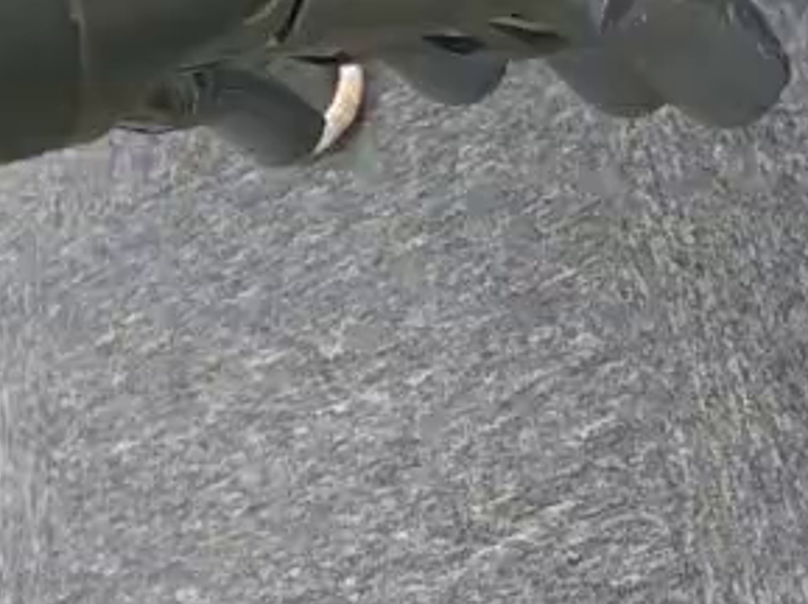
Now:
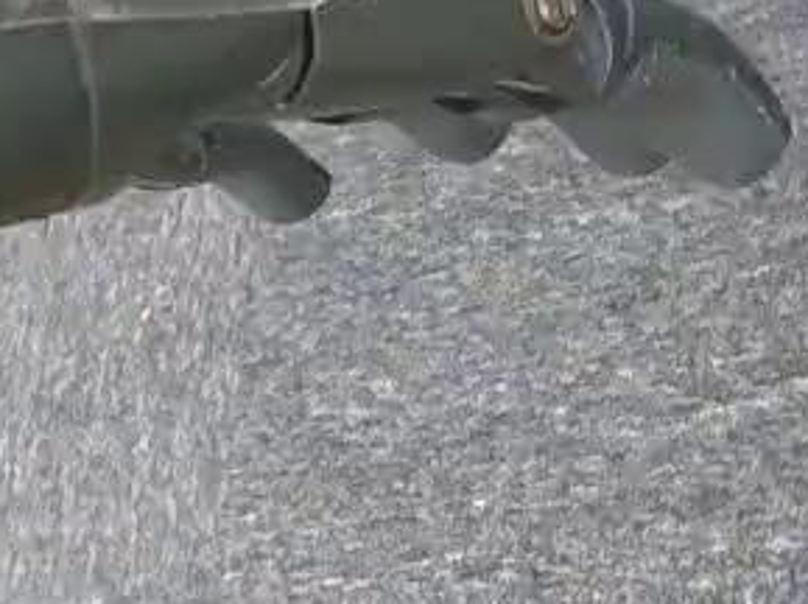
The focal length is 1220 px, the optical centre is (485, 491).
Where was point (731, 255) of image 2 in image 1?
[472, 413]
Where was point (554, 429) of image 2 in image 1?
[348, 600]
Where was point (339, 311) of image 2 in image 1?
[136, 535]
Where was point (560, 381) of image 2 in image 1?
[345, 556]
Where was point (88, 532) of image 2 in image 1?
out of view
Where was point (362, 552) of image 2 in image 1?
out of view
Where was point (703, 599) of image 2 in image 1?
out of view
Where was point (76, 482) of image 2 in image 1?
out of view
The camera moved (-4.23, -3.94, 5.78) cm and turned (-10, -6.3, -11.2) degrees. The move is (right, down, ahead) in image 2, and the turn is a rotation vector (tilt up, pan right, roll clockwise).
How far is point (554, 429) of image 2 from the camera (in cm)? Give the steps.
In image 1: (348, 600)
Lens distortion: small
Without the rotation = (348, 600) rotated by (10, 6.3, 11.2) degrees = (484, 372)
Parallax in x = 484 - 554 = -70 px
Pixels from centre = 484 - 485 = -1 px
Depth = (focal length × move right - pixels from centre × move ahead) / parallax = (1220 × (-4.23) - (-1) × 5.78) / (-70) = (-5160.6 - (-5.78)) / (-70) = -5154.82 / (-70) = 73.6 cm
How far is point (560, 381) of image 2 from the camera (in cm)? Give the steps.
In image 1: (345, 556)
Lens distortion: small
Without the rotation = (345, 556) rotated by (10, 6.3, 11.2) degrees = (490, 328)
Parallax in x = 490 - 560 = -70 px
Pixels from centre = 490 - 485 = 5 px
Depth = (focal length × move right - pixels from centre × move ahead) / parallax = (1220 × (-4.23) - 5 × 5.78) / (-70) = (-5160.6 - 28.9) / (-70) = -5189.5 / (-70) = 74.1 cm
